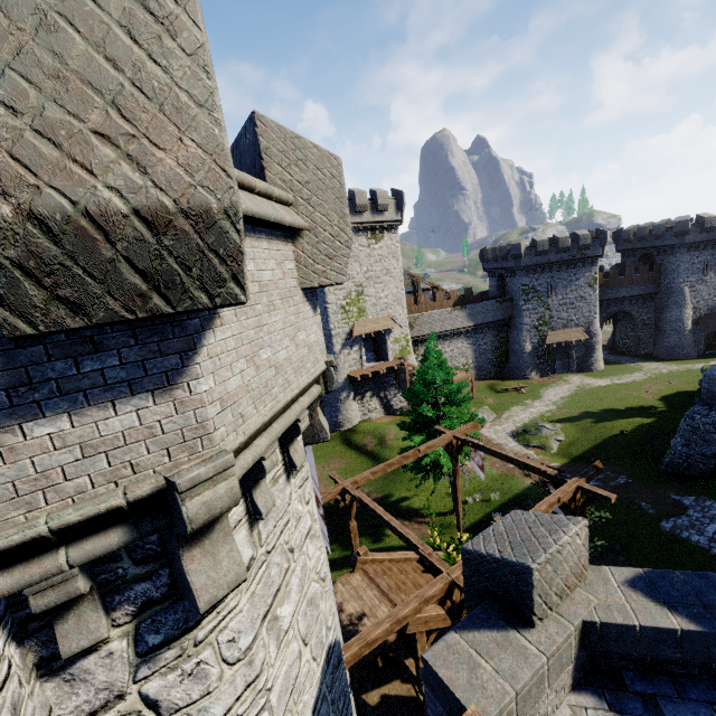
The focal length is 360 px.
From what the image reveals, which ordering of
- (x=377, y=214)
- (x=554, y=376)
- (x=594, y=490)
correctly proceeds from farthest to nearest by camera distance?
(x=554, y=376)
(x=377, y=214)
(x=594, y=490)

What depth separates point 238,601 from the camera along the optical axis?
3.99 m

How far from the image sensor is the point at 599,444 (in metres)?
27.5

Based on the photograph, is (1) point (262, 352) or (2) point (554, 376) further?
(2) point (554, 376)

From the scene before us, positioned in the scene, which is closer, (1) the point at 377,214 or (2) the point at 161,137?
(2) the point at 161,137

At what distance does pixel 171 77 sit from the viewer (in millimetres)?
2000

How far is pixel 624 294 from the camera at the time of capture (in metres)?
47.4

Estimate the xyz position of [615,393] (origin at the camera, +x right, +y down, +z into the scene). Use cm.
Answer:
(2760, 377, 3831)

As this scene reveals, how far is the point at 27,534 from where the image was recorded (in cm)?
235

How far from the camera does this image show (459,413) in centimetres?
2119

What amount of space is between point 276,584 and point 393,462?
11.2 m

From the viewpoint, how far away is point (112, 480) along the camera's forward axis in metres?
2.67

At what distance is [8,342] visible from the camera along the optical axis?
7.45 feet

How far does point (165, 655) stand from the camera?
3.45 meters

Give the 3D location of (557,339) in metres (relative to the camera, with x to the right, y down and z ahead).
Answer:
(24.94, -2.31, 44.72)

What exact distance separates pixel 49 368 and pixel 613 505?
23839 millimetres

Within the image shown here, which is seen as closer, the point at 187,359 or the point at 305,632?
the point at 187,359

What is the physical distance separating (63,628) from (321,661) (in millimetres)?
4647

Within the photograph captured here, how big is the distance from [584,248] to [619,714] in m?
47.8

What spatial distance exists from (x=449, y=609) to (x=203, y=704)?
7.77 m

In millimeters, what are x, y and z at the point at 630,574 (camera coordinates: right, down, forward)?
(4022, 3196, 5285)

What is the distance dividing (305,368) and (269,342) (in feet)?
3.53

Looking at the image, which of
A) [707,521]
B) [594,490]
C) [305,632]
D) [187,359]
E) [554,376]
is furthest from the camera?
[554,376]
